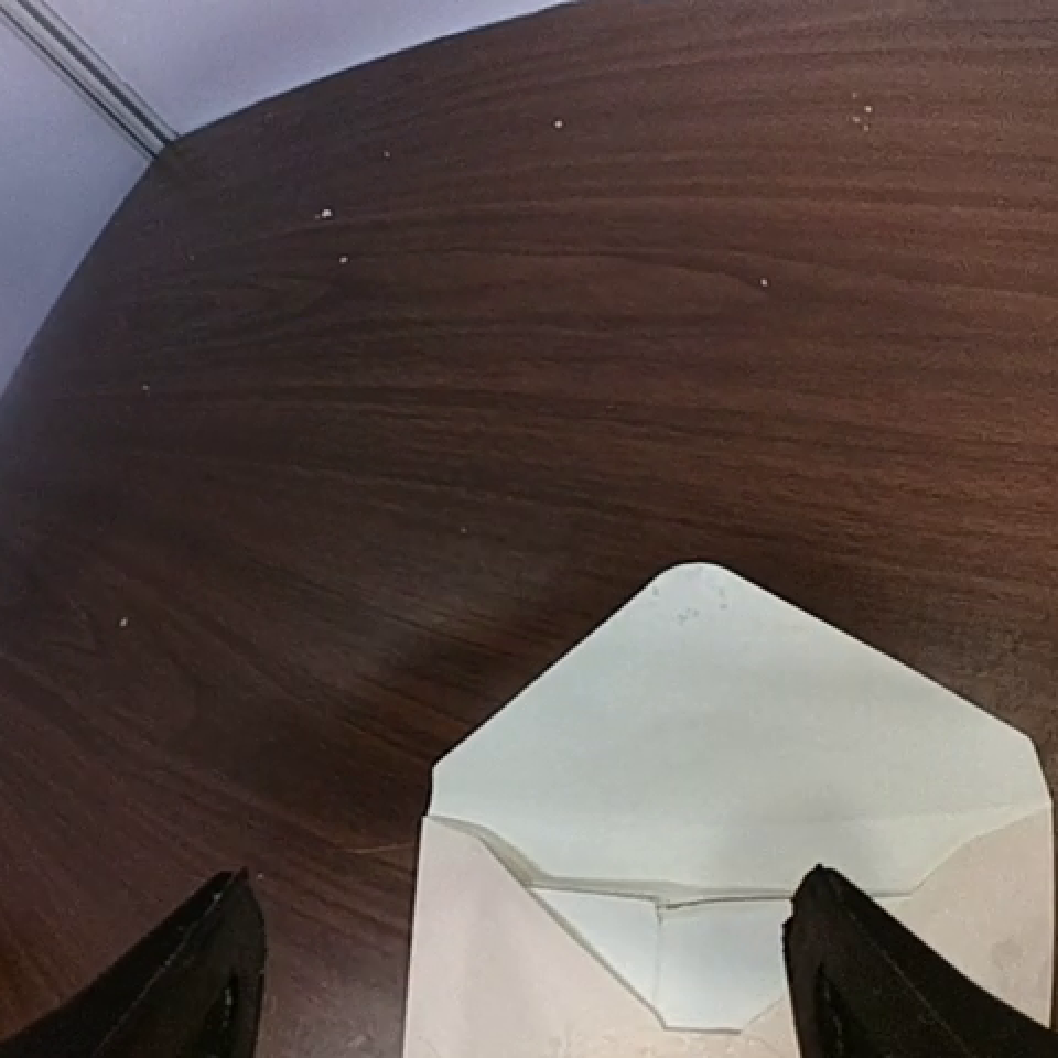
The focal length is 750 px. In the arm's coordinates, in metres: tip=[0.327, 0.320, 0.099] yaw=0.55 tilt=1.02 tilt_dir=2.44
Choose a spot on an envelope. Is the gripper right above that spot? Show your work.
Envelope: at (627, 827)
Where the gripper would land: (692, 914)
Gap right in the picture ~ -0.015 m
Gap up in the picture ~ 0.023 m
Picture right, in the arm's axes = (cos(yaw), sin(yaw)) = (cos(0.55), sin(0.55)) = (0.853, 0.523)
Picture up, in the arm's axes = (-sin(yaw), cos(yaw)) = (-0.523, 0.853)
Move = gap right * picture right + gap up * picture up = -0.015 * (0.853, 0.523) + 0.023 * (-0.523, 0.853) = (-0.025, 0.012) m
New position = tip + move = (0.327, 0.320) + (-0.025, 0.012) = (0.302, 0.332) m
Distance to move = sqrt((-0.025)**2 + 0.012**2) = 0.028 m
Lined up (within 0.02 m)? 0.028 >= 0.02, so no
